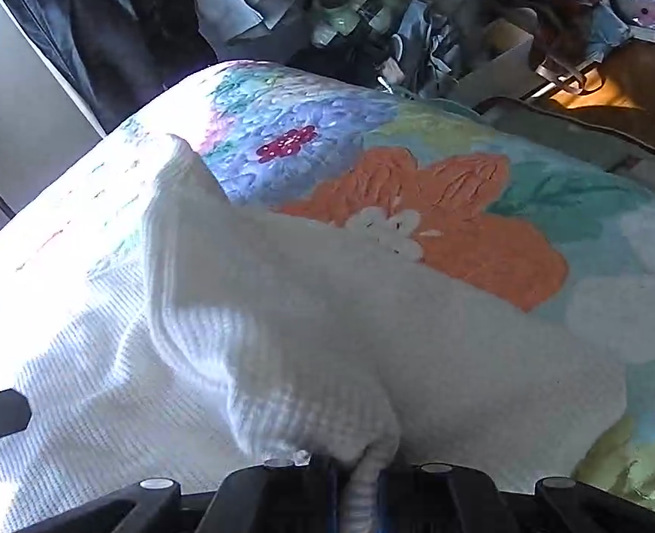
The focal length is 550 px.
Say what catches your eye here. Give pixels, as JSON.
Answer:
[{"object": "garment", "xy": [251, 322]}]

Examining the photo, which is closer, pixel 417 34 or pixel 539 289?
pixel 539 289

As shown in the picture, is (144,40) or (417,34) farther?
(417,34)

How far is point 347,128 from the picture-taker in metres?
0.376

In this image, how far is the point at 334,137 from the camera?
0.374m

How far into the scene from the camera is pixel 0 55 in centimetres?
99.9

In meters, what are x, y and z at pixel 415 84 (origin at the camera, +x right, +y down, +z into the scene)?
(0.205, -0.436, 1.278)

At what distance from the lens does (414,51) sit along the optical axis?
1276mm

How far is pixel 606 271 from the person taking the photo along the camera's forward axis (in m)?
0.192

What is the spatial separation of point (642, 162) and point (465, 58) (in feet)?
1.773

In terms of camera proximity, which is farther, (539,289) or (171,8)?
(171,8)

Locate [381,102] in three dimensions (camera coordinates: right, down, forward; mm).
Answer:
(39, -122, 404)

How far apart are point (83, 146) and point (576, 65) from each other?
4.290ft

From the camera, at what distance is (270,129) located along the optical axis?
449 mm

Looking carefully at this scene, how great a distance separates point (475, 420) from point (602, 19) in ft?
5.634

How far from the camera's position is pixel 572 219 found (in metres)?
0.220

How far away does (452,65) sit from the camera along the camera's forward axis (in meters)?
1.320
